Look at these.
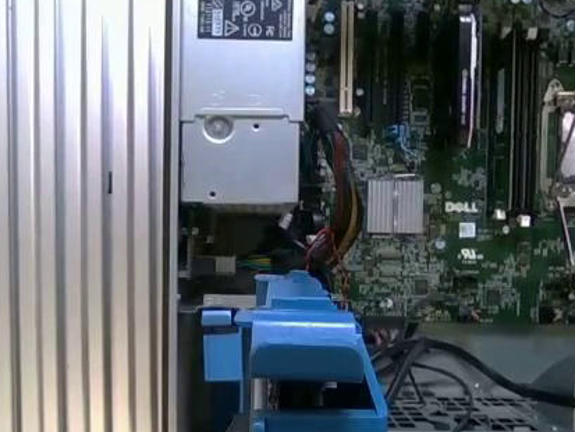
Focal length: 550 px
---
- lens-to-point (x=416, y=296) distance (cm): 44.5
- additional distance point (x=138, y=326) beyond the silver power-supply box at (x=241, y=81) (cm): 14.8
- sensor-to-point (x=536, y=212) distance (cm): 44.9
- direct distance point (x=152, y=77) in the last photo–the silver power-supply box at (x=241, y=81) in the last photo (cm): 18.7
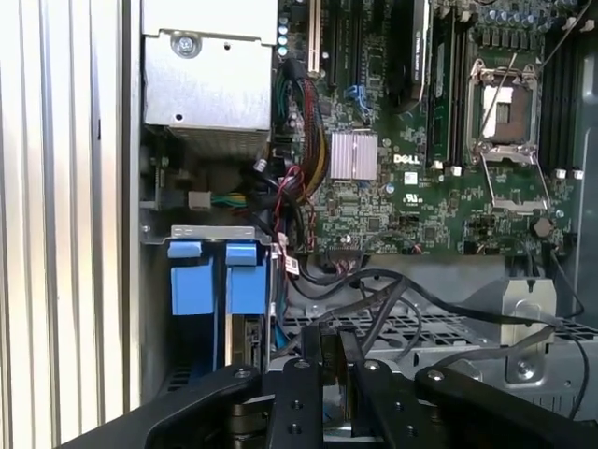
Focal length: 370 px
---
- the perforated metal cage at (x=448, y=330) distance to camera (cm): 32.1
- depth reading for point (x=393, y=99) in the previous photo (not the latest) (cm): 44.8
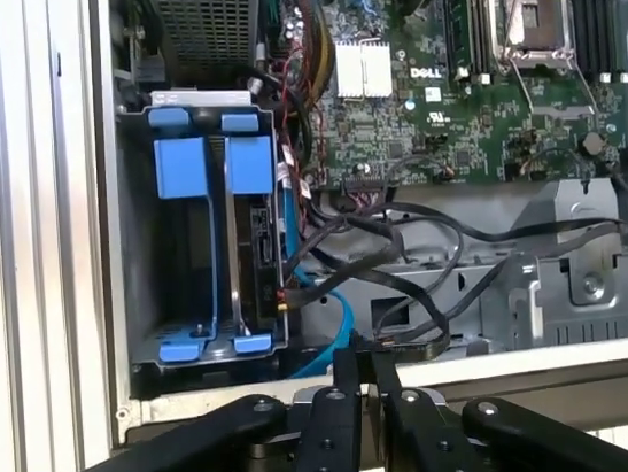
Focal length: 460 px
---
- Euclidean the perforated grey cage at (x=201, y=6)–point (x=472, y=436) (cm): 22.2
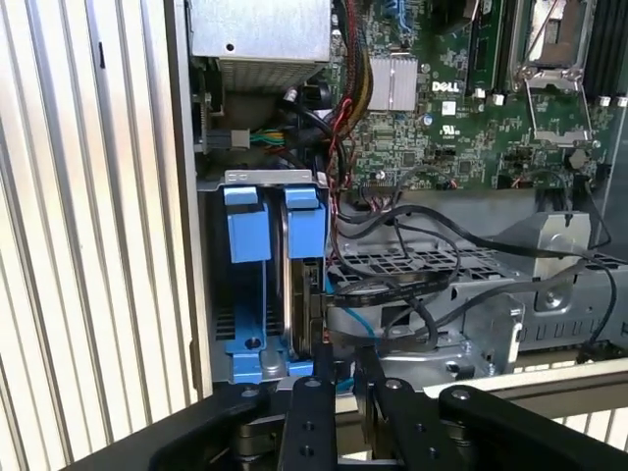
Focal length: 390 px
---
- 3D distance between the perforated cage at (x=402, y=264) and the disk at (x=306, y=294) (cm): 14.8
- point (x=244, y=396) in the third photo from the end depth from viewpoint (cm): 10.2
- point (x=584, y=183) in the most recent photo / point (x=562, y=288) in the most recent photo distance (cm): 14.1
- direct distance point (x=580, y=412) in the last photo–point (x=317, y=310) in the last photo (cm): 21.0
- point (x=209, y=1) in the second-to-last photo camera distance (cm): 22.1
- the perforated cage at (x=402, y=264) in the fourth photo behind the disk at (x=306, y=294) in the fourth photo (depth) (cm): 12.3
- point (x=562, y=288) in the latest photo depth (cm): 32.8
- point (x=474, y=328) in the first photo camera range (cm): 46.0
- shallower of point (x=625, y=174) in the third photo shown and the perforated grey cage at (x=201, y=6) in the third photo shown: perforated grey cage at (x=201, y=6) in the third photo shown
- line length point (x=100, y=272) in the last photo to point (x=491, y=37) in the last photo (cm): 38.6
